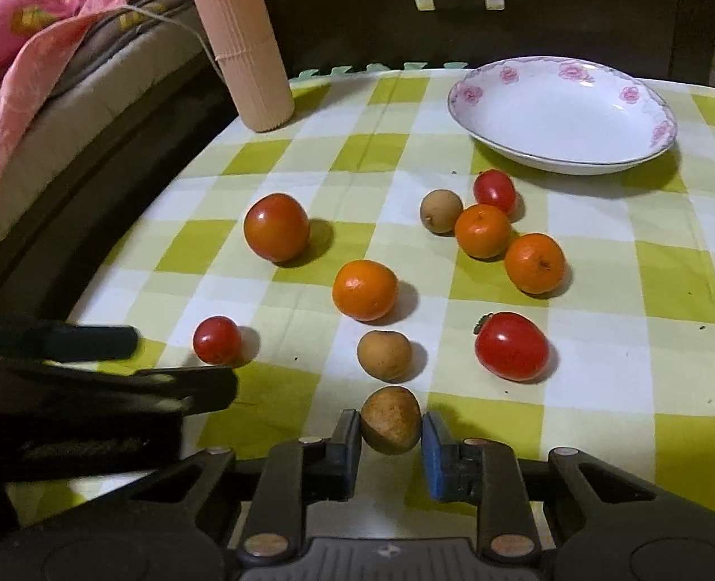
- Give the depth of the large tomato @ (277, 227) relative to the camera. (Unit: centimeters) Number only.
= 24.8
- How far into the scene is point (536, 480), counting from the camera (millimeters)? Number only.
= 82
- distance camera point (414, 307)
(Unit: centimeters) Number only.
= 22.9
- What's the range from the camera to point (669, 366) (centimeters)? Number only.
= 16.7
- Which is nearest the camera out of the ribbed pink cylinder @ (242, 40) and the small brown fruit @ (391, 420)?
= small brown fruit
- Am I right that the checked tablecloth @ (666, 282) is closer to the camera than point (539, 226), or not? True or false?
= true
